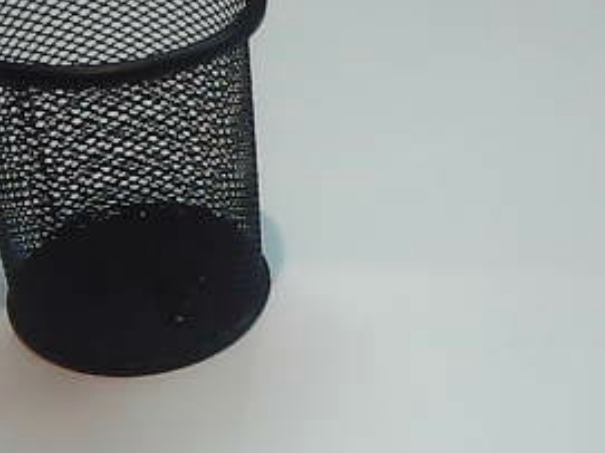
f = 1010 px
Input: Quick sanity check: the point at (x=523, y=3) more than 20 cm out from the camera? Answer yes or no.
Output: Yes.
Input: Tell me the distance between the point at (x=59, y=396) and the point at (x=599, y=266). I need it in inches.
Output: 7.0
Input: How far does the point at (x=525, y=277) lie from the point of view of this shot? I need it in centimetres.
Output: 33.3
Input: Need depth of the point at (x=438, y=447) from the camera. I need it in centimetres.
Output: 27.1
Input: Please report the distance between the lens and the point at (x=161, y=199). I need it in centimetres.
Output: 27.5
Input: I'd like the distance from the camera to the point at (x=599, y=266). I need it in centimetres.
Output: 33.7
